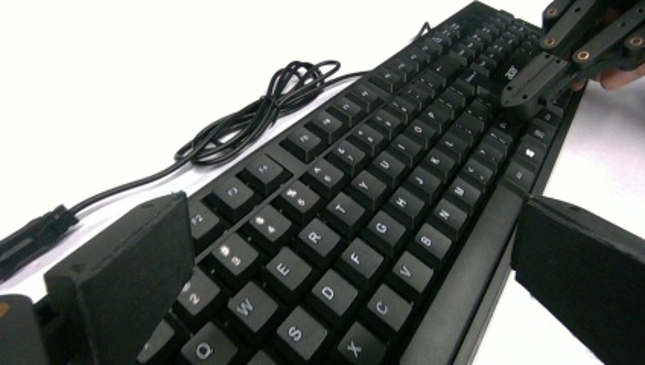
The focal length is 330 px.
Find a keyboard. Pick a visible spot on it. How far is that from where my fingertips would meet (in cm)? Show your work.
Where the fingertips would meet: pixel (350, 204), depth ≈ 11.4 cm
Keyboard: pixel (352, 227), depth ≈ 14.4 cm
Ahead = object depth - fingertip depth = 14.4 - 11.4 = 3.0 cm
Right of the fingertips ≈ 0.3 cm
Down from the fingertips ≈ 1.2 cm
Total distance = sqrt(ahead^2 + right^2 + down^2) = sqrt(3.0^2 + 0.3^2 + 1.2^2) = 3.2 cm
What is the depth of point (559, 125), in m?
0.226
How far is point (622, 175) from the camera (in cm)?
21.8
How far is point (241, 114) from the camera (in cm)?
19.4
